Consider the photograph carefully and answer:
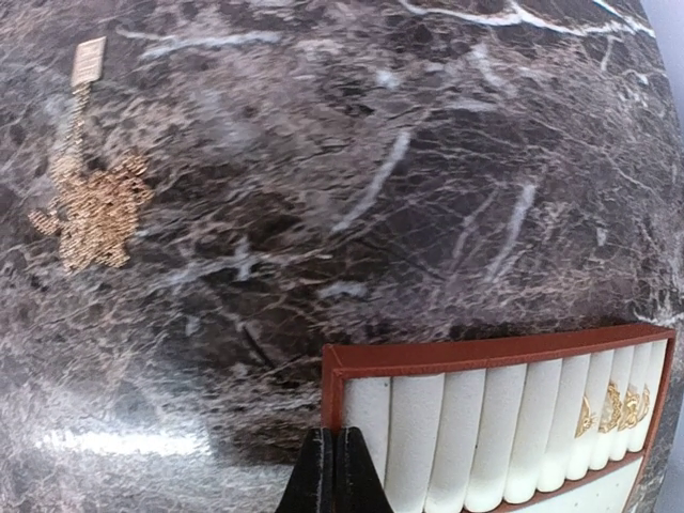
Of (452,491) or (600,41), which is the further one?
(600,41)

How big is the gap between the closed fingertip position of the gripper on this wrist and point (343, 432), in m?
0.010

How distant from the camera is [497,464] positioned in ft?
0.327

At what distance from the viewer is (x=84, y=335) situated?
0.101 m

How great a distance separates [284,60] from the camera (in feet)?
0.357

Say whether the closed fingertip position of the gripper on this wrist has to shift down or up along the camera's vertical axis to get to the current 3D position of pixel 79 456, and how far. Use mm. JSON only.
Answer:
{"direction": "down", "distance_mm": 23}

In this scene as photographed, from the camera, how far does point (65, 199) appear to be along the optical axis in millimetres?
99

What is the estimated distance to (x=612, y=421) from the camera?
0.104m

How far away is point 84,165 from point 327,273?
89mm

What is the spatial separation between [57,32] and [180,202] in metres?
0.093

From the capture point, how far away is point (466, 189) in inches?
4.66

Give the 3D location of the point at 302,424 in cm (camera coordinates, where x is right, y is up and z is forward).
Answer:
(-1.0, -5.5, 11.2)

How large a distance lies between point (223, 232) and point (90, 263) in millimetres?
47

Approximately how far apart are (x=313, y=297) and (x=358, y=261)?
1.8 centimetres

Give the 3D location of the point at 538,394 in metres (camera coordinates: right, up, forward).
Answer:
(0.068, -0.045, 0.102)

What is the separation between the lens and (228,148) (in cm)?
10.7

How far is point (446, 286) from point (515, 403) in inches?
1.79

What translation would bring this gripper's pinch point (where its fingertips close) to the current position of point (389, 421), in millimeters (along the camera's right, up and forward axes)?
(16, 4, 6)

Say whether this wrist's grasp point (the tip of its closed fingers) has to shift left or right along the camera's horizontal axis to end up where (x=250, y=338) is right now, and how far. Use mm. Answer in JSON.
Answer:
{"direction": "left", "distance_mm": 25}

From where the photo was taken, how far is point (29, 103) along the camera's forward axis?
3.74 inches

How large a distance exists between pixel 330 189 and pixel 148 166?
0.059 meters

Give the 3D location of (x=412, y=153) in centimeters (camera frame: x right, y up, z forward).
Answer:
(2.6, 3.4, 11.5)

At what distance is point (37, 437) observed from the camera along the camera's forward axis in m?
0.098
